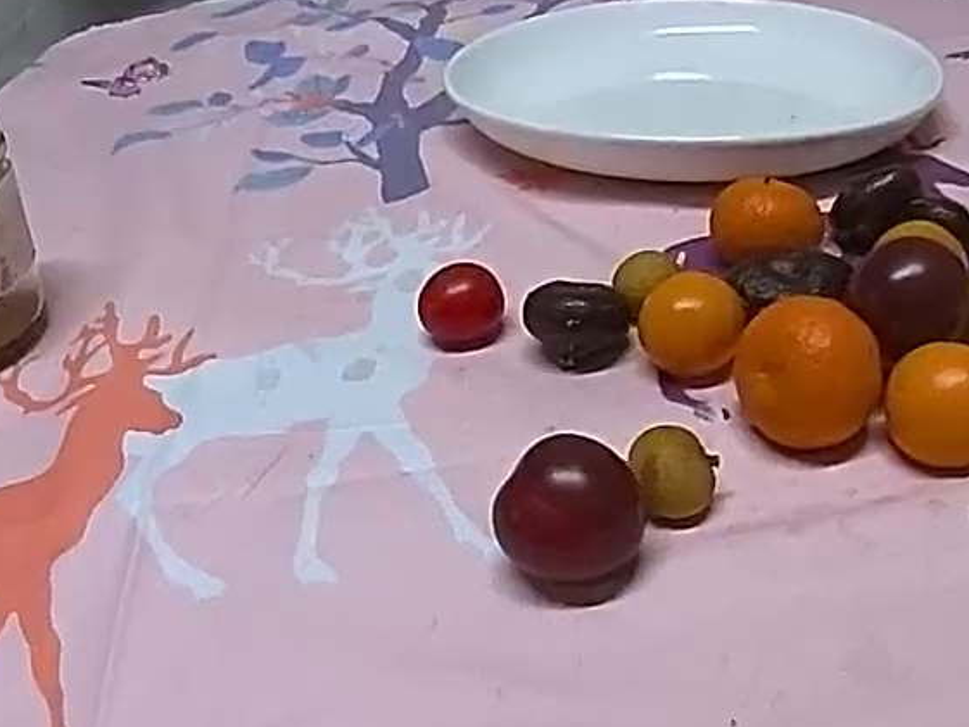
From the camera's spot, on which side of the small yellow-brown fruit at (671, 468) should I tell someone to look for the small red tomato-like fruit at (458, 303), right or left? left
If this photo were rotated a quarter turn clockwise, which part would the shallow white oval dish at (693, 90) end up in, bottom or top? bottom
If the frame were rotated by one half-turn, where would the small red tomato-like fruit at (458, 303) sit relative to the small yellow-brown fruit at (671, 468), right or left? right
